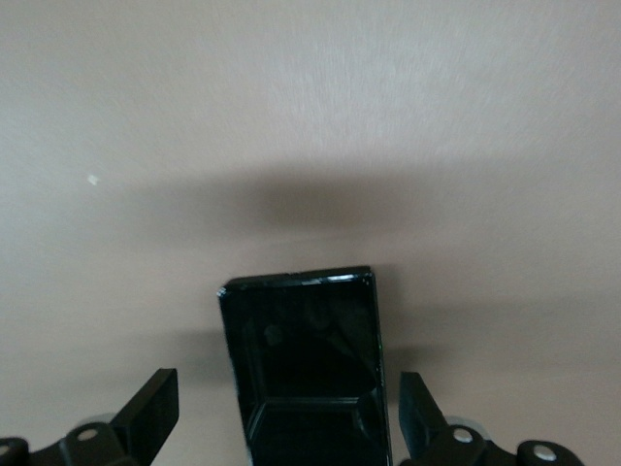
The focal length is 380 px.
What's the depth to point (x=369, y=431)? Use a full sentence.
Judging by eye, point (x=369, y=431) is 17.6 centimetres from the camera.
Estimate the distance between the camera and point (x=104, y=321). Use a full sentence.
Point (x=104, y=321) has a depth from the camera of 18.3 centimetres.
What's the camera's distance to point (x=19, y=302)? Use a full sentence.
Point (x=19, y=302) sits 18.4 centimetres from the camera.
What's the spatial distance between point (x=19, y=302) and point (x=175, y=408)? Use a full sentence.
A string stretched from point (x=19, y=302) to point (x=175, y=408) would measure 10.3 centimetres.
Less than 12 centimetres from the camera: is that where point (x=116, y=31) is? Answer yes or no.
No.
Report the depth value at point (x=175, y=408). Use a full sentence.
The distance between the lens and point (x=175, y=408) is 14.9 centimetres.
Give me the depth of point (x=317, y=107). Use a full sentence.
Seen from the camera, point (x=317, y=107) lies at a depth of 15.3 centimetres.
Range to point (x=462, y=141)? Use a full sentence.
Measured from the camera, point (x=462, y=141) is 15.2 centimetres away.
